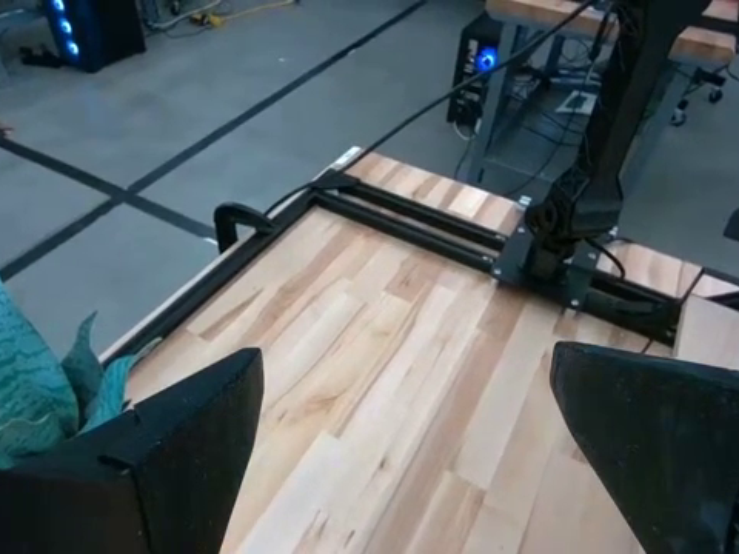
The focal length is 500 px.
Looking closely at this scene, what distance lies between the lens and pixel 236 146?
2.561 metres

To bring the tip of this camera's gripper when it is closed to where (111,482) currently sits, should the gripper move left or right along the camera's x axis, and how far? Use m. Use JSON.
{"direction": "left", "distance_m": 0.038}

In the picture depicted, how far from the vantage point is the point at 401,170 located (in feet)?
2.953

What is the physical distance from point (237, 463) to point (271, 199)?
7.376 feet

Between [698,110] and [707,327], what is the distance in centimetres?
338.6

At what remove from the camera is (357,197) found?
2.681 feet

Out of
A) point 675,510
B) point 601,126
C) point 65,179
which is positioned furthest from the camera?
point 65,179

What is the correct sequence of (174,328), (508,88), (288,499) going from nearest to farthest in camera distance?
(288,499)
(174,328)
(508,88)

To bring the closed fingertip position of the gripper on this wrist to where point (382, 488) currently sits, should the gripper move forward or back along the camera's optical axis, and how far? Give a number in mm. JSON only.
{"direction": "forward", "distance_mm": 378}

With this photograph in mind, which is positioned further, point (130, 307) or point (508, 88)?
point (508, 88)

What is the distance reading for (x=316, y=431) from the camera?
0.526m

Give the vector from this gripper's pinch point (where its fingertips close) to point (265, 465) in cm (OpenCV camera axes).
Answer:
(-11.3, 16.9, 38.7)

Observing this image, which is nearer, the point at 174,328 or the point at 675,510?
the point at 675,510

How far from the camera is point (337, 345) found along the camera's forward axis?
610 mm

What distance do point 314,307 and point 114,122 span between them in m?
2.549

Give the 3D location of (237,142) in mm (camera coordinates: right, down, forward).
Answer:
(-690, -704, 2600)

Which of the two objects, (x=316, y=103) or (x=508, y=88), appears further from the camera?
(x=316, y=103)

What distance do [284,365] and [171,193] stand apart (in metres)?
1.896

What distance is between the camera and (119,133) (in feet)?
8.477

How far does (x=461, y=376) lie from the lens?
0.589 metres

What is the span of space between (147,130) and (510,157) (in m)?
1.869

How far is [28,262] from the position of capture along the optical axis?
186.6 centimetres

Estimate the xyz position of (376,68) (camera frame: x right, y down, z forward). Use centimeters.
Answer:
(4.4, -140.9, 337.8)

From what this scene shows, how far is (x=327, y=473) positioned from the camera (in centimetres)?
49.4

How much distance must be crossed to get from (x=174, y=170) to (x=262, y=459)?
7.086ft

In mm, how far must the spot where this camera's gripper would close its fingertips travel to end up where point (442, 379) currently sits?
490

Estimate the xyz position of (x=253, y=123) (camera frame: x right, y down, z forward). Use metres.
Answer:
(-0.643, -0.844, 2.743)
